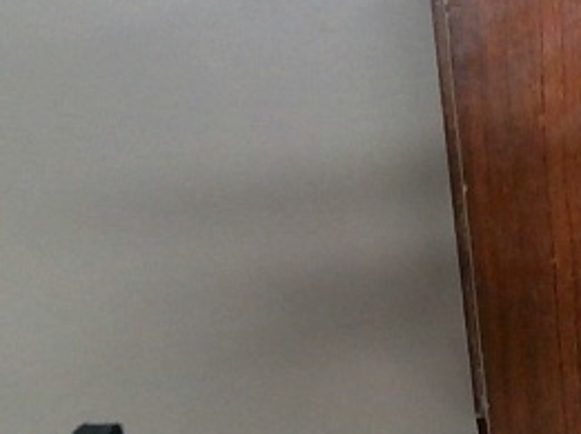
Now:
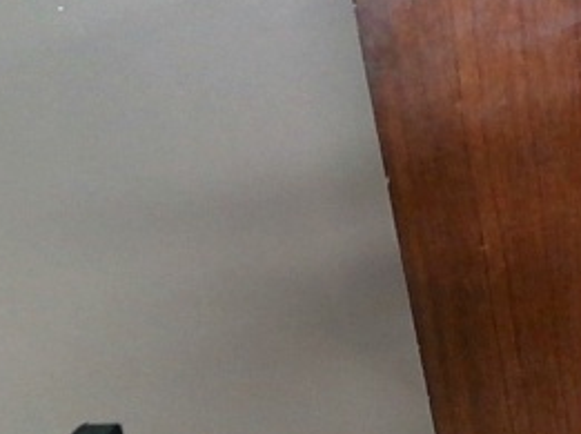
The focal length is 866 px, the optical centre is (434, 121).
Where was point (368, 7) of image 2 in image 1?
[460, 17]
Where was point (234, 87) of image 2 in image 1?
[289, 86]
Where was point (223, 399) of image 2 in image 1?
[253, 395]
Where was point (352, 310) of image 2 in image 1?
[388, 314]
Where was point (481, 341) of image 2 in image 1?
[544, 353]
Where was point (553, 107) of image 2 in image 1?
out of view
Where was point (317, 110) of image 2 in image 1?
[368, 113]
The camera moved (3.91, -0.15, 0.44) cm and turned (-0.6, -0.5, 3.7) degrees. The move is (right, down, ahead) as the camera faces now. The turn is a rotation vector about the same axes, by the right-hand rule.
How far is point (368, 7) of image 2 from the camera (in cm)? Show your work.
In image 1: (460, 17)
Lens distortion: small
With the camera's turn undone = (460, 17) rotated by (0.6, 0.5, -3.7) degrees = (461, 6)
Parallax in x = 461 − 368 = 93 px
Pixels from centre = 461 − 434 = 27 px
Depth = (focal length × move right − pixels from centre × move ahead) ÷ parallax = (866 × 3.91 − 27 × 0.44) ÷ 93 = (3386.06 − 11.88) ÷ 93 = 3374.18 ÷ 93 = 36.3 cm
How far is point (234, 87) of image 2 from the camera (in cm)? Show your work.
In image 1: (289, 86)
Lens distortion: small
With the camera's turn undone = (289, 86) rotated by (0.6, 0.5, -3.7) degrees = (294, 86)
Parallax in x = 294 − 234 = 60 px
Pixels from centre = 294 − 434 = -140 px
Depth = (focal length × move right − pixels from centre × move ahead) ÷ parallax = (866 × 3.91 − (-140) × 0.44) ÷ 60 = (3386.06 − (-61.6)) ÷ 60 = 3447.66 ÷ 60 = 57.5 cm
